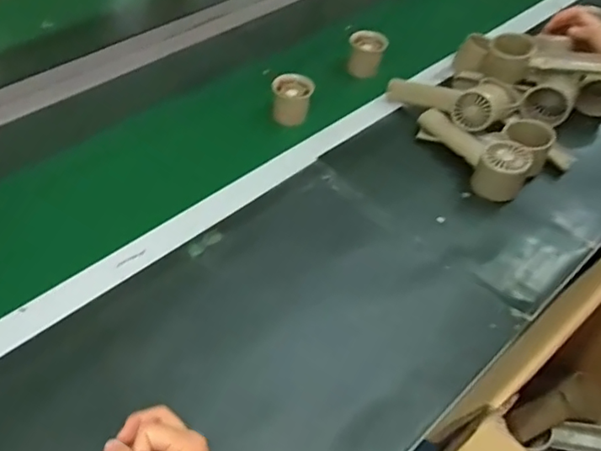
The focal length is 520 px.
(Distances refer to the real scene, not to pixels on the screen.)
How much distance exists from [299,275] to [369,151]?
23.3 cm

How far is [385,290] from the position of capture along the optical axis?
59.9 cm

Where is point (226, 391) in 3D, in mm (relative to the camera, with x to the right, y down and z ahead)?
(-72, 157, 499)

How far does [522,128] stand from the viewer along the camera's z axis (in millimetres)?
716

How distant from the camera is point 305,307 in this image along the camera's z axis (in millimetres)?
570

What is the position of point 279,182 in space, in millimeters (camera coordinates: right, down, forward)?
(-29, -56, 674)

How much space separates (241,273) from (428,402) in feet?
0.720

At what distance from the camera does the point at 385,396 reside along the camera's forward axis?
20.51 inches

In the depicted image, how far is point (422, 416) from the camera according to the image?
0.512 meters

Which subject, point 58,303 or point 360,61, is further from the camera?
point 360,61

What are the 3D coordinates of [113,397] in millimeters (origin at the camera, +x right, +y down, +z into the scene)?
(-178, 163, 483)

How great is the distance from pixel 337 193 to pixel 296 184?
53 millimetres

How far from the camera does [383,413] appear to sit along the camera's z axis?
0.510 meters

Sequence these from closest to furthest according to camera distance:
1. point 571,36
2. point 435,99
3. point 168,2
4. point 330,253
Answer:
point 330,253 < point 435,99 < point 571,36 < point 168,2

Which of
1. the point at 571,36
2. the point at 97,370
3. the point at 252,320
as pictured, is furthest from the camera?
the point at 571,36

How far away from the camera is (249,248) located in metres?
0.601

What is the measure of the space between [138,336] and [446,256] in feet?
1.176

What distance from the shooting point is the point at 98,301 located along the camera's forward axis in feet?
1.741

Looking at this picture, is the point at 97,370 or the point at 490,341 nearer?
the point at 97,370

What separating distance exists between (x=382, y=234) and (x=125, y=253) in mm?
303

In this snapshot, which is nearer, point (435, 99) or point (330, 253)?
point (330, 253)

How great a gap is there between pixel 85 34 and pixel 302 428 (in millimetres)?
780

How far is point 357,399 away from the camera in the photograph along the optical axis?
515mm
